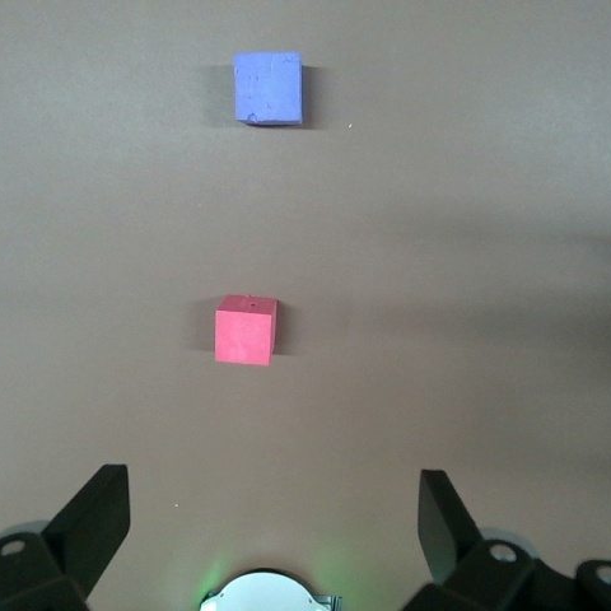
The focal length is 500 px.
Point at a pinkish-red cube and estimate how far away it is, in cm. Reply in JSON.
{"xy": [246, 332], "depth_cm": 52.9}
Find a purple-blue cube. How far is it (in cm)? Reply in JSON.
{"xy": [269, 88], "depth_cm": 45.8}
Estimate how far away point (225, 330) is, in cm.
53.0
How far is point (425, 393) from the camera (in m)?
0.606
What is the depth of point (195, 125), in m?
0.524
